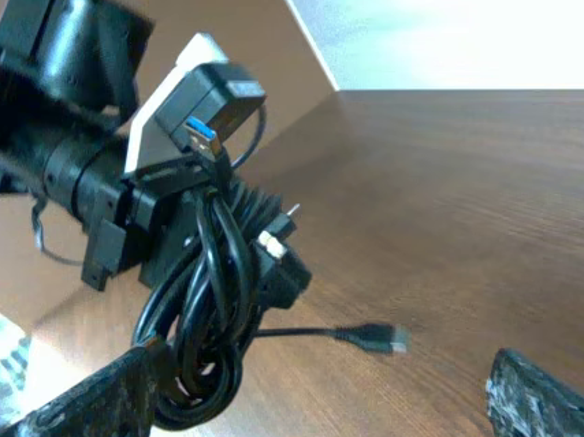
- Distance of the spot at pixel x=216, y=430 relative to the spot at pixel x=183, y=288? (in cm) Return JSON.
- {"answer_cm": 26.4}
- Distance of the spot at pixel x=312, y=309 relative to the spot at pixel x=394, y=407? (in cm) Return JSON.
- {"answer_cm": 16.0}
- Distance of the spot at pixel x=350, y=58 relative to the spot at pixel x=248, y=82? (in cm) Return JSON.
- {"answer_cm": 74.3}
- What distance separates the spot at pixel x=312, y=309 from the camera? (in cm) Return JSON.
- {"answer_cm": 47.9}
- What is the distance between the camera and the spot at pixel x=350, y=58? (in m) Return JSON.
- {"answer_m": 0.915}
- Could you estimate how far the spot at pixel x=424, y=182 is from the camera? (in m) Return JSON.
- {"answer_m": 0.555}
